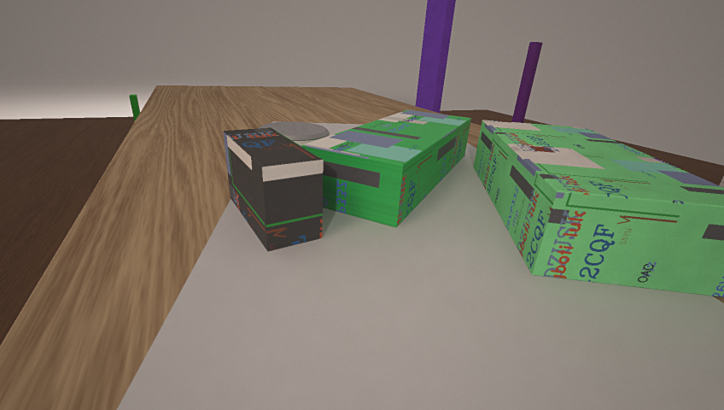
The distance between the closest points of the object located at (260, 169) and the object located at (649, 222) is 5.5 in.
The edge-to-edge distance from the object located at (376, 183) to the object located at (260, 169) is 0.5 in.
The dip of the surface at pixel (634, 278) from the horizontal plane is 90°.
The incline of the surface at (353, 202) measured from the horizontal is 90°.
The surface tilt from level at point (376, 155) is 1°.
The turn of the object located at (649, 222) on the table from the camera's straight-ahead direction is 6°.
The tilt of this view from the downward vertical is 66°.
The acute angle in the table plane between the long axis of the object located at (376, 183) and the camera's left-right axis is 63°.
